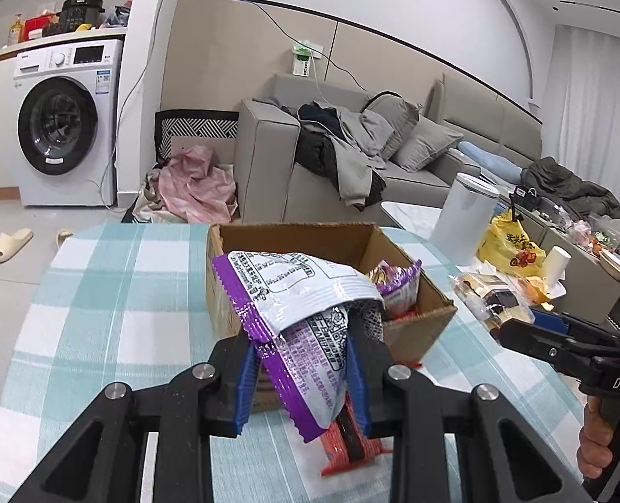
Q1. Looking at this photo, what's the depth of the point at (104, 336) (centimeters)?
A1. 25.1 cm

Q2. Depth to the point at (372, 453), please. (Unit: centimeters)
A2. 19.5 cm

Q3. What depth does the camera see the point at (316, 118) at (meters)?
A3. 1.402 m

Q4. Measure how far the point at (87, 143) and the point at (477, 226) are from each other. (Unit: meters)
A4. 1.541 m

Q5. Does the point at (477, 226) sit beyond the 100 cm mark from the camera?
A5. No

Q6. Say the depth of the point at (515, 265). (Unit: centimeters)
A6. 74.2 cm

